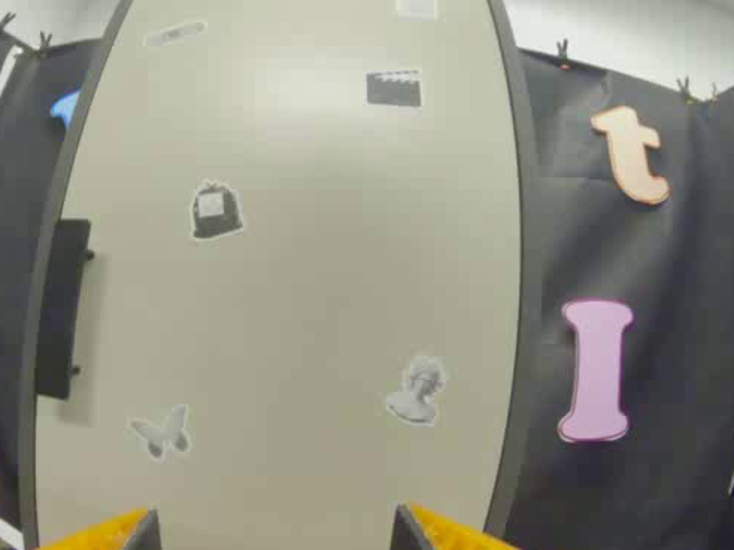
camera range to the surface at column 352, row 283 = 343 mm
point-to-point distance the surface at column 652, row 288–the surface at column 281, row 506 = 907 mm
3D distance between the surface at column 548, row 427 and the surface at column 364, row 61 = 844 mm
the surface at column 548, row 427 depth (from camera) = 898 mm
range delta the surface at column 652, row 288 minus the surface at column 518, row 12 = -280 mm
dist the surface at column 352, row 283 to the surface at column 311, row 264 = 34 mm
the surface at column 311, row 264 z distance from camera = 345 mm
